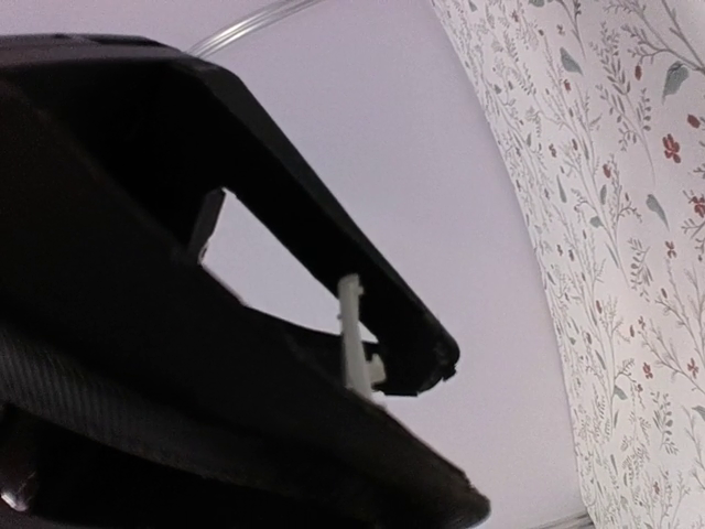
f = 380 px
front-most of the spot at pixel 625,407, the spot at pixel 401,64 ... the spot at pixel 625,407
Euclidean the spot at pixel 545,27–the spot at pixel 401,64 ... 42.9 centimetres
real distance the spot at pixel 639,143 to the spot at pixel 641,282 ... 11.3 centimetres
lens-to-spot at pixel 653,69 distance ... 13.9 centimetres
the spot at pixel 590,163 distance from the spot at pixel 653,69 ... 13.4 centimetres
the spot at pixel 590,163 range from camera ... 26.5 centimetres
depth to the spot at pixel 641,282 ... 23.2 centimetres
